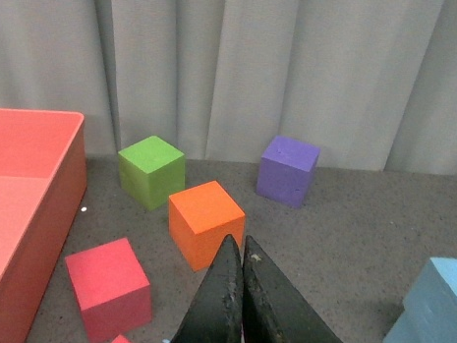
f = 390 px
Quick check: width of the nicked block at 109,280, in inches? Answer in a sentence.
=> Width-wise, the nicked block at 109,280 comes in at 2.3 in.
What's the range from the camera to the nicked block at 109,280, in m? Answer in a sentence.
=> The distance from the camera to the nicked block at 109,280 is 0.327 m.
